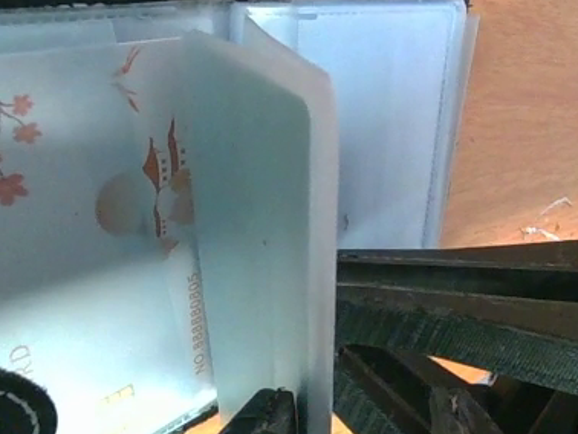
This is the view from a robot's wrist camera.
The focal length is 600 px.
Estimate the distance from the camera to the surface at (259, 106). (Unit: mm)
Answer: 89 millimeters
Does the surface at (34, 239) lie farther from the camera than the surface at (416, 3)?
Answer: no
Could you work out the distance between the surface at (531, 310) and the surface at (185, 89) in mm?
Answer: 75 millimeters
